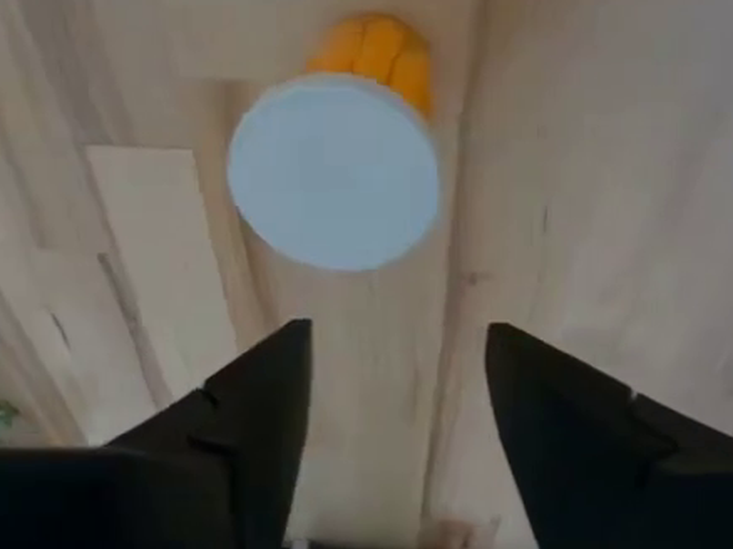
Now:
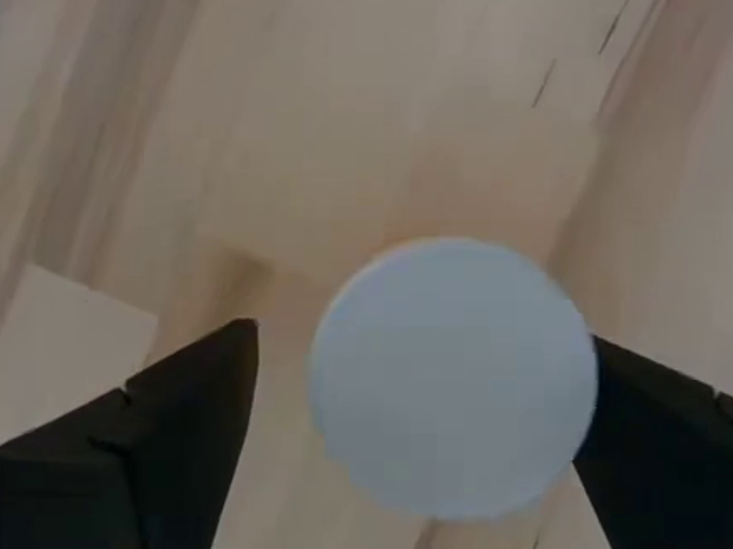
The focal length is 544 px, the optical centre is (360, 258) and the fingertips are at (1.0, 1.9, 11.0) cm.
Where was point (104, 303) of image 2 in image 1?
[152, 155]
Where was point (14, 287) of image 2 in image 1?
[89, 164]
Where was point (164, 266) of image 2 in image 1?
[172, 111]
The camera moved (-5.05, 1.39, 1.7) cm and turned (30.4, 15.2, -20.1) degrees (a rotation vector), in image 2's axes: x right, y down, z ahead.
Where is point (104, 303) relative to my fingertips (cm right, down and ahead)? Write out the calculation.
In image 1: (152, 155)
Lens distortion: small
Corrected for the turn = (152, 155) rotated by (-30.4, -15.2, 20.1) degrees = (-34, 347)
Shift in x = -34 - 104 = -138 px
Pixels from centre = -34 - 360 = -394 px
Depth = (focal length × move right - pixels from centre × move ahead) / shift = (544 × (-5.05) - (-394) × 1.7) / (-138) = (-2747.2 - (-669.8)) / (-138) = -2077.4 / (-138) = 15.1 cm
Right of the camera = (x - centre x) × depth / focal length = (104 - 360) × 15.1 / 544 = -7.1 cm
Down from the camera = (y - centre y) × depth / focal length = (303 - 258) × 15.1 / 544 = 1.2 cm
From the fingertips = (right, down, depth) - fingertips = (-7.1, 1.2, 15.1) - (1.0, 1.9, 11.0) = (-8.1, -0.7, 4.1) cm
Would closing now pinch that exact spot? no
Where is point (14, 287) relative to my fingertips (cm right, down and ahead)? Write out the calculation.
In image 1: (89, 164)
Lens distortion: small
Corrected for the turn = (89, 164) rotated by (-30.4, -15.2, 20.1) degrees = (-117, 329)
Shift in x = -117 - 14 = -131 px
Pixels from centre = -117 - 360 = -477 px
Depth = (focal length × move right - pixels from centre × move ahead) / shift = (544 × (-5.05) - (-477) × 1.7) / (-131) = (-2747.2 - (-810.9)) / (-131) = -1936.3 / (-131) = 14.8 cm
Right of the camera = (x - centre x) × depth / focal length = (14 - 360) × 14.8 / 544 = -9.4 cm
Down from the camera = (y - centre y) × depth / focal length = (287 - 258) × 14.8 / 544 = 0.8 cm
From the fingertips = (right, down, depth) - fingertips = (-9.4, 0.8, 14.8) - (1.0, 1.9, 11.0) = (-10.4, -1.1, 3.8) cm
Would closing now pinch that exact spot? no
